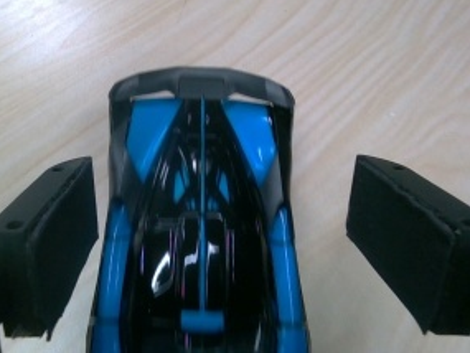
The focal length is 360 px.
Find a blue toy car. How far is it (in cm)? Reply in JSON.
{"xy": [198, 292], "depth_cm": 10.0}
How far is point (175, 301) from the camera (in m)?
0.10
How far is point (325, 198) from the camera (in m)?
0.15
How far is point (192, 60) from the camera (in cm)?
18.6
